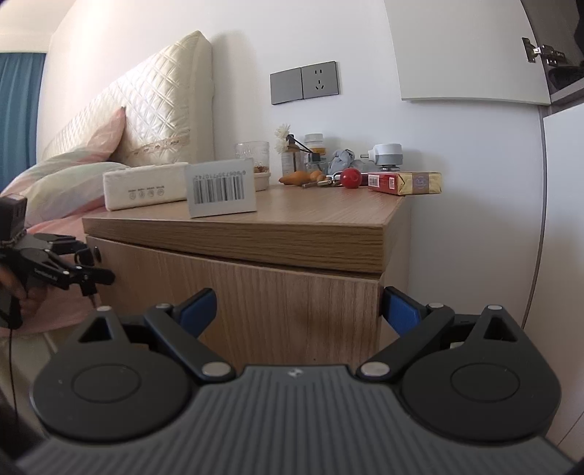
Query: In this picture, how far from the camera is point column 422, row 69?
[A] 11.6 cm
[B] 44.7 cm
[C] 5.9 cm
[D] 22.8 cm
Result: B
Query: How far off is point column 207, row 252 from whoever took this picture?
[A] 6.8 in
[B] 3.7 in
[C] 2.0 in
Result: A
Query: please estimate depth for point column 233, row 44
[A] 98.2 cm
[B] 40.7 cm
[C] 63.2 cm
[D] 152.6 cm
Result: C
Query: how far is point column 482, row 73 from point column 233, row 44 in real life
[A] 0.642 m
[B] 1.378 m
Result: A
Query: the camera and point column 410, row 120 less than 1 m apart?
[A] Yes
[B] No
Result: A
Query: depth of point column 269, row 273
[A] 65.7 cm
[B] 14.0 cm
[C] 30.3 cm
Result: B
